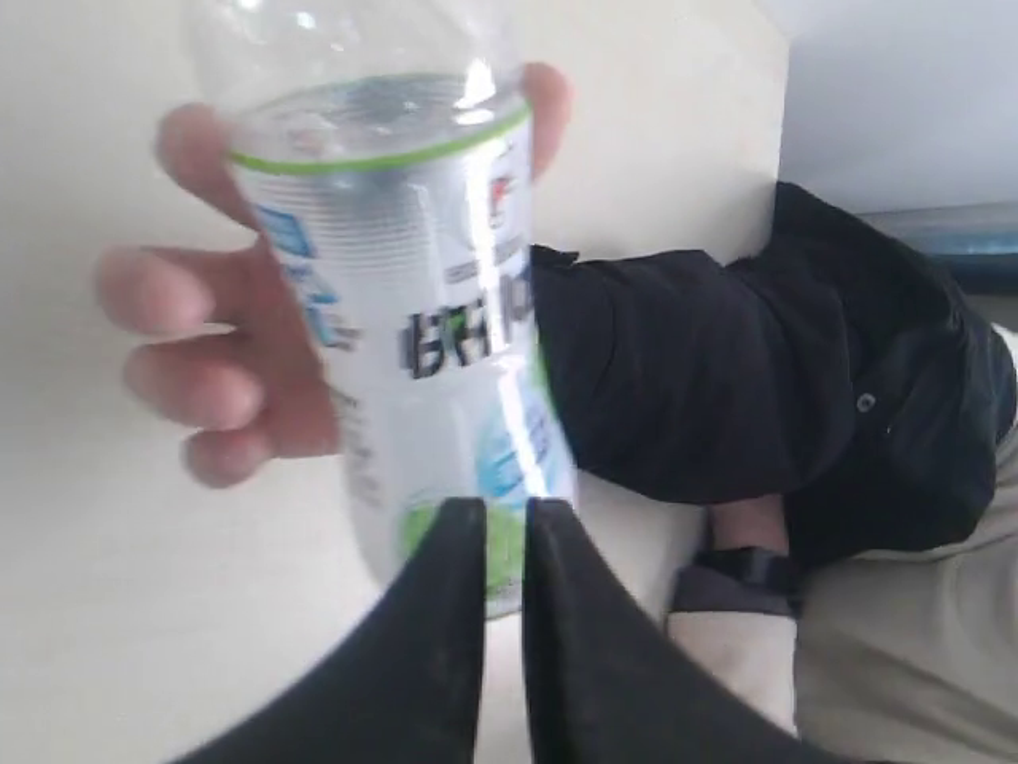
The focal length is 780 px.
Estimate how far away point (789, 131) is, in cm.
90.3
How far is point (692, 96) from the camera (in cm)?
56.6
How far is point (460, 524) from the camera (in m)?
0.104
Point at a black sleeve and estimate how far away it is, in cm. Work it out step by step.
Position in the image: (702, 381)
Endpoints: (689, 502), (696, 252)
Span in pixels = √((696 - 689)² + (502 - 252)²) = 250 px
True span ≈ 14.8 cm
Depth = focal length × true span / span in pixels = 780 × 14.8 / 250 = 46.2 cm
